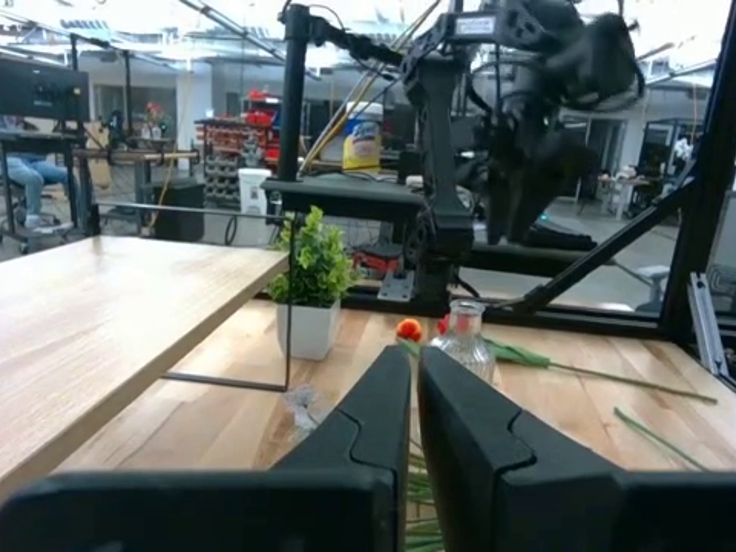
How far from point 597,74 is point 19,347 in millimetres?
513

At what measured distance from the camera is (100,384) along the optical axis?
22.9 centimetres

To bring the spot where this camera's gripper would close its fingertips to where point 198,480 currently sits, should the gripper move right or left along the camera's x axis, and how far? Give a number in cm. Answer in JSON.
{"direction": "left", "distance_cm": 2.2}

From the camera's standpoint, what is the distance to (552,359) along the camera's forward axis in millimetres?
666

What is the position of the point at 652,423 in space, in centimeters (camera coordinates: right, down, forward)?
(29.8, 15.5, 51.3)

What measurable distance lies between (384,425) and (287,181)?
1252 millimetres

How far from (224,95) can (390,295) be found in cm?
388.9

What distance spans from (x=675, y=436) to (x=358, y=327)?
1.382ft

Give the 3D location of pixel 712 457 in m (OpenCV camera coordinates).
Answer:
(0.324, 0.171, 0.460)

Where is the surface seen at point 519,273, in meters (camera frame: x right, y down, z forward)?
(0.346, -0.005, 1.138)

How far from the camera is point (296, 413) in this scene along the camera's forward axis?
485mm

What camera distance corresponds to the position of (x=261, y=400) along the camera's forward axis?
19.98 inches

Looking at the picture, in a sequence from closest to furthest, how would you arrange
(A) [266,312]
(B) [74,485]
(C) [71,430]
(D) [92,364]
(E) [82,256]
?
1. (B) [74,485]
2. (C) [71,430]
3. (D) [92,364]
4. (E) [82,256]
5. (A) [266,312]

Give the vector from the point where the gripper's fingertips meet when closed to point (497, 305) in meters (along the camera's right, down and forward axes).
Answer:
(0.195, 0.028, 0.679)

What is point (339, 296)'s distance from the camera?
613 millimetres

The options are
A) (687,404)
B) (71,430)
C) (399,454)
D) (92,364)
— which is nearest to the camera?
(399,454)

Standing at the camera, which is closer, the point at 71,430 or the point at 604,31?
the point at 71,430

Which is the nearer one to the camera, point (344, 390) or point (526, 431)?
point (526, 431)

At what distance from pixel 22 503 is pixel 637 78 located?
0.55 meters

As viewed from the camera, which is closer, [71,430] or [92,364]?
[71,430]

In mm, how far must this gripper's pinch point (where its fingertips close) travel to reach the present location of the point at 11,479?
151

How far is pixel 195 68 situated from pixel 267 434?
4353mm

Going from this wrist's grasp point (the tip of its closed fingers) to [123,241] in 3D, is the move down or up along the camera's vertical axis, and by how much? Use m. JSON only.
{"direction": "up", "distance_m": 0.055}

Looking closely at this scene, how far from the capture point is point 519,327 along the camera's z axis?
784mm

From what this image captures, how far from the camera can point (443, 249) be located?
0.71 m

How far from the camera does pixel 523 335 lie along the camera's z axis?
753 mm

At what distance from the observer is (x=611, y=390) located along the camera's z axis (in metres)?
0.58
